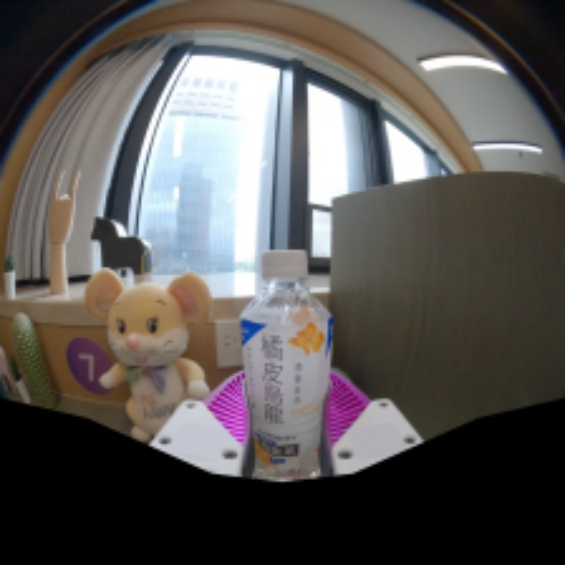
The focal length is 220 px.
Euclidean the surface at 440,256–the surface at 417,392 - 20.0 centimeters
measured distance the surface at 394,218 to the surface at 382,452 - 31.4 centimeters
measured depth of the surface at 382,452 - 5.6 centimeters
distance from camera to the surface at 180,145 - 81.8 centimeters
range the surface at 172,288 to the surface at 397,397 - 37.4 centimeters
measured depth of the surface at 394,218 - 29.3 centimeters
camera depth of the surface at 417,392 - 25.3 centimeters
